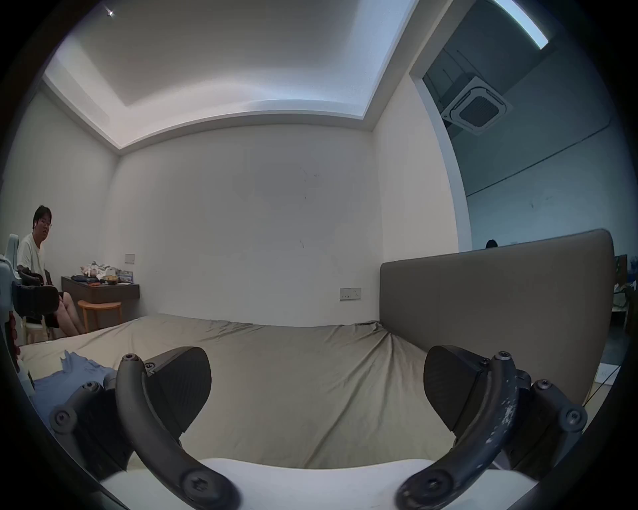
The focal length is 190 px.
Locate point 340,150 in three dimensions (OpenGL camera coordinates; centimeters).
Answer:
(20.2, 99.6, -161.4)

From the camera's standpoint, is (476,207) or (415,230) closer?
(415,230)

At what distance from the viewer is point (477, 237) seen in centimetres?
441.0

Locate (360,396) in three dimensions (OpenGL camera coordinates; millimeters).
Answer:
(143, -487, -525)

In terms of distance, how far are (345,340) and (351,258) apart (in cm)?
66.3

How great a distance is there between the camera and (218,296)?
4.521 feet

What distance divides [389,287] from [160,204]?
2193 mm

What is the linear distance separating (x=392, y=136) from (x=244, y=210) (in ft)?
4.497

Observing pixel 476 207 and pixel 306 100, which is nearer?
pixel 306 100

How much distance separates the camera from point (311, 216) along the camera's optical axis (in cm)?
152.1

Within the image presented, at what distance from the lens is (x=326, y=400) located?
1.680 feet

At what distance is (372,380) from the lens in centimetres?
61.7

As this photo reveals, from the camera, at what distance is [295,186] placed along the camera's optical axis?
5.031ft

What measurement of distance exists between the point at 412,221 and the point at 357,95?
162.1 centimetres

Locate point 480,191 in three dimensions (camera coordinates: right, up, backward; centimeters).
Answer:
(479.3, 191.4, -403.3)

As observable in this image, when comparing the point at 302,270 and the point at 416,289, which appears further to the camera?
the point at 302,270

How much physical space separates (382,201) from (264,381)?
1.554m

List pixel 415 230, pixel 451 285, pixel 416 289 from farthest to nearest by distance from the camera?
pixel 415 230 > pixel 416 289 > pixel 451 285

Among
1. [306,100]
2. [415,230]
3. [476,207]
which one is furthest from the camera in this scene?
[476,207]

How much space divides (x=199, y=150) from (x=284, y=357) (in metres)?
1.981

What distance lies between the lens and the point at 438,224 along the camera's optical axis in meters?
0.859

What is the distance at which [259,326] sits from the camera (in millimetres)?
1346

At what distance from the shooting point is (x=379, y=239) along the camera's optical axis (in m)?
1.561
